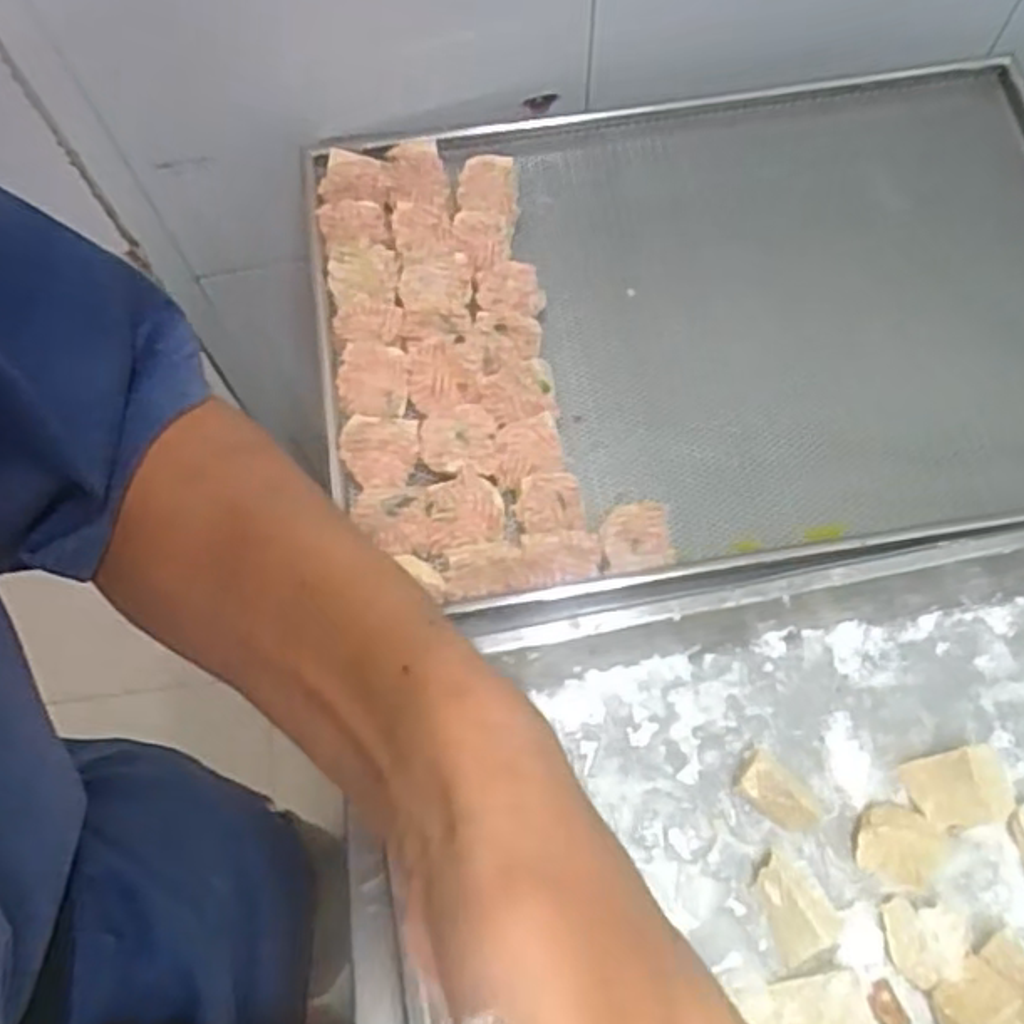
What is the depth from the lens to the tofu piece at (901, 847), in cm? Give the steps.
Edges: (853, 847), (950, 847)
Real size across the view ≈ 5.9 cm
Size in pixels = 950 - 853 = 97 px
Focal length ≈ 930 px
Depth = focal length · real size / size in pixels = 930 · 5.9 / 97 = 56.6 cm
